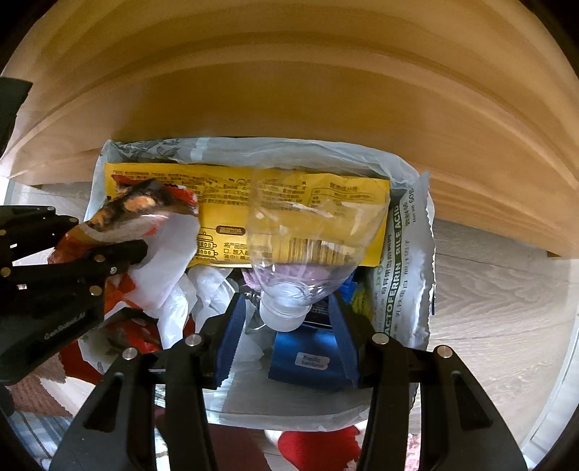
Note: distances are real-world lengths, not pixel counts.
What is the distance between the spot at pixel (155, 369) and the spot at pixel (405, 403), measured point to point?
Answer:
8.2 centimetres
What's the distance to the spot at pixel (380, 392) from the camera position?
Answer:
4.8 centimetres
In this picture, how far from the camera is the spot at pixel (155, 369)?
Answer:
6.0 centimetres
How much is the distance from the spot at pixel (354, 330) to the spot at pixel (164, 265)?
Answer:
11.2 centimetres
